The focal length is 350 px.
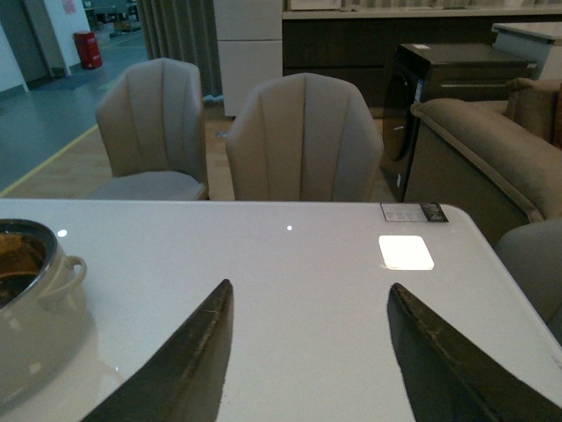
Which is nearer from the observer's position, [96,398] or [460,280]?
[96,398]

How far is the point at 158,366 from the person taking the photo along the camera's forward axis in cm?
6.7

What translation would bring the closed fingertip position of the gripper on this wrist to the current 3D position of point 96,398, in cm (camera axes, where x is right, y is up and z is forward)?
(-23.7, -20.4, 32.7)

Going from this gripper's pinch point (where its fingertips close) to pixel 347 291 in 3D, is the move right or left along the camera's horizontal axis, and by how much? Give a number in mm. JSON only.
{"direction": "right", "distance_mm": 104}

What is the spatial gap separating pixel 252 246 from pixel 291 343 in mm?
246

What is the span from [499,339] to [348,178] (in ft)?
2.001

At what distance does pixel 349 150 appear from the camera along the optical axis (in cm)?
101.1

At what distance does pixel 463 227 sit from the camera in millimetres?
755

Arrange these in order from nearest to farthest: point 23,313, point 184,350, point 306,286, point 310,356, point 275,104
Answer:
point 184,350
point 23,313
point 310,356
point 306,286
point 275,104

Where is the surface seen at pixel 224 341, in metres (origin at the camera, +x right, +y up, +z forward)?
(-0.015, -0.033, 0.092)

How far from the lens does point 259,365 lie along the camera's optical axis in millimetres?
469

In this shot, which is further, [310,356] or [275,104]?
[275,104]

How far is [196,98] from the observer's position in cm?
124.3

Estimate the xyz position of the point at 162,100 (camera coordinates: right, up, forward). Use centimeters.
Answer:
(-44.4, 42.9, 130.6)

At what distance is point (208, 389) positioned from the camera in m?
0.081

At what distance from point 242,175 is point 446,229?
21.93 inches

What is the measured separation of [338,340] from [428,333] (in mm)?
457

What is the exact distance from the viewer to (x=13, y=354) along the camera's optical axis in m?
0.384

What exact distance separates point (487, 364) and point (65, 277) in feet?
1.602

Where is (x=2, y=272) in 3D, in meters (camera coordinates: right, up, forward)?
(-0.407, -0.083, 0.505)

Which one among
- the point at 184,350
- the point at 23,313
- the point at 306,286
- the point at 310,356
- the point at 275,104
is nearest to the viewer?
the point at 184,350

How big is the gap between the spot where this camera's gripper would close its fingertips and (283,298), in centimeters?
49.1

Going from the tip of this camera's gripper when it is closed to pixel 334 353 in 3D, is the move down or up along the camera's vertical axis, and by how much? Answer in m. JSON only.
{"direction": "down", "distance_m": 0.170}

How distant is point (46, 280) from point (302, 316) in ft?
1.139

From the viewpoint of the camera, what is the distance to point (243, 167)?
3.311ft

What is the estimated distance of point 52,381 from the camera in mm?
444

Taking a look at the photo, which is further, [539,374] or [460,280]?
[460,280]
